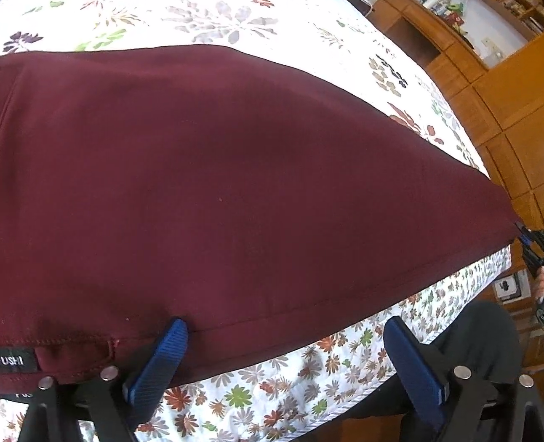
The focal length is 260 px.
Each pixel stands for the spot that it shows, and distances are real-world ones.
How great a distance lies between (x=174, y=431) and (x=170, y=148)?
0.147 m

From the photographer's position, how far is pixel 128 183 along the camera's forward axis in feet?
0.359

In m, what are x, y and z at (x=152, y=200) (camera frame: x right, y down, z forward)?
(-0.057, -0.011, 0.113)

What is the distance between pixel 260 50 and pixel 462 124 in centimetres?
155.2

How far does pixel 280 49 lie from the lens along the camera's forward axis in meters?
0.259

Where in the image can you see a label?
(9, 360)

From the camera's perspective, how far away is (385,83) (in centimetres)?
35.5

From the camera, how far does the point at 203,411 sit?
0.104 metres

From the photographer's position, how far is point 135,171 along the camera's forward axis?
0.112 metres

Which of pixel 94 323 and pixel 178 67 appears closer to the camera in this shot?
pixel 94 323

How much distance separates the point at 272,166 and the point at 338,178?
5.1 cm

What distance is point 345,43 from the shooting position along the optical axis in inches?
14.29

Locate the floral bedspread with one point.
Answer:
(201,11)

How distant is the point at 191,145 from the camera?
12.9 centimetres

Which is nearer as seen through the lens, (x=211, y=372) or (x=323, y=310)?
(x=211, y=372)

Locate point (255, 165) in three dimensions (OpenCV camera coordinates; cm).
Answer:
(-1.0, -3.2, 14.5)

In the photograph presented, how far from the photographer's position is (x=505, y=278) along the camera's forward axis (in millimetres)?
1061

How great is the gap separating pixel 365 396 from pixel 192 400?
0.138 m

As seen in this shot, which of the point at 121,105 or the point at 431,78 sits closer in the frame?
the point at 121,105
